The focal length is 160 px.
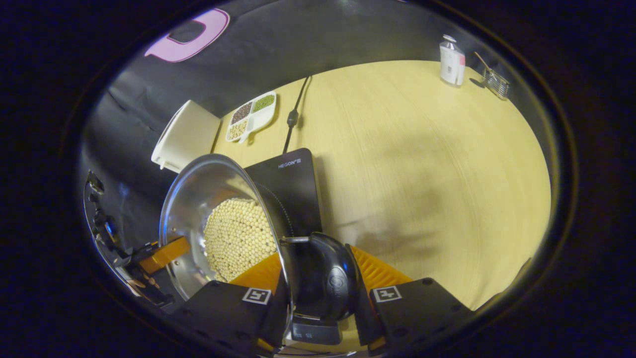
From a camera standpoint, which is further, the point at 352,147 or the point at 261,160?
the point at 261,160

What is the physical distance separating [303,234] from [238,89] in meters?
0.494

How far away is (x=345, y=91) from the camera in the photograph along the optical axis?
0.300m

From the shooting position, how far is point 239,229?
20.2 centimetres

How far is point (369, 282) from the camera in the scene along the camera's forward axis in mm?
76

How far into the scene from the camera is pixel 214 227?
0.726 feet

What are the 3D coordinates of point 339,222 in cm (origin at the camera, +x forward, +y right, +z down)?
(21.8, 2.9, 6.3)

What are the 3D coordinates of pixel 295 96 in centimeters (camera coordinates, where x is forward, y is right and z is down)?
(34.8, -5.9, -24.8)

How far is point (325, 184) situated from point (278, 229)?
5.74 inches

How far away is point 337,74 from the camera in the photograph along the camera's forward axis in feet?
1.088

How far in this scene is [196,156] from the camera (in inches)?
13.08

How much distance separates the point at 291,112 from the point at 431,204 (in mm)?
300

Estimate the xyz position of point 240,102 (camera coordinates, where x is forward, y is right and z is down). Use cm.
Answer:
(41.7, -25.7, -29.9)

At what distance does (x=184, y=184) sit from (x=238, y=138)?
19.6 cm

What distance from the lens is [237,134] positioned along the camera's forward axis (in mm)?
345

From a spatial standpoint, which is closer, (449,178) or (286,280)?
(286,280)

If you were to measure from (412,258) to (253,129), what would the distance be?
1.354 ft

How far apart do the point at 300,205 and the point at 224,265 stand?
178mm

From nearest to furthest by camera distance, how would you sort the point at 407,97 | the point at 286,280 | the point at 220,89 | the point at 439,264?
the point at 286,280
the point at 439,264
the point at 407,97
the point at 220,89

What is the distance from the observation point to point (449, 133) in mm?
192

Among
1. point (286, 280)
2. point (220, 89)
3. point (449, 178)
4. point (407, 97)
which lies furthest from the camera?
point (220, 89)

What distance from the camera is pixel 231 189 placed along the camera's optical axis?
8.34 inches
